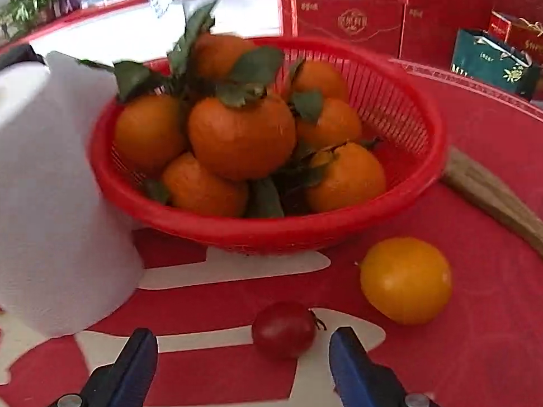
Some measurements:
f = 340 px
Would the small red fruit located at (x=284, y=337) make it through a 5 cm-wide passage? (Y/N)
Y.

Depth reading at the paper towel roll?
8.9 cm.

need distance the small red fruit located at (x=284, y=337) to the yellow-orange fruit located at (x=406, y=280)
4.8 cm.

